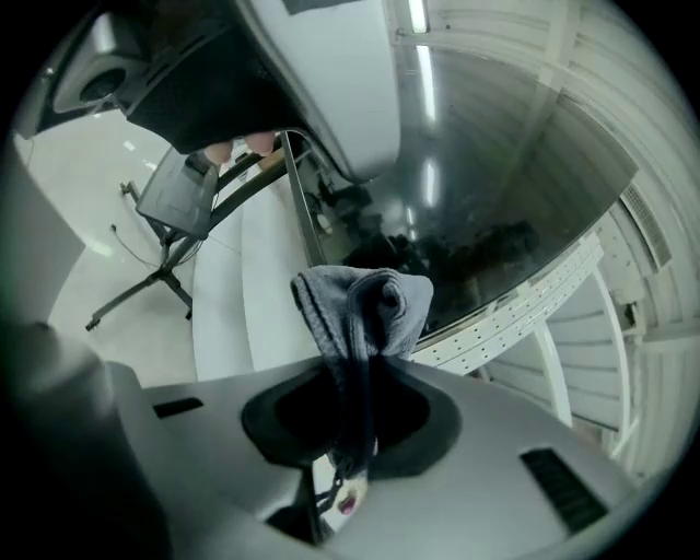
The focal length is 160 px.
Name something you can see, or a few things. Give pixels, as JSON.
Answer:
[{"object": "bunched cloth", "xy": [368, 312]}]

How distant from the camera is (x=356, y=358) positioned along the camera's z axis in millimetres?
82
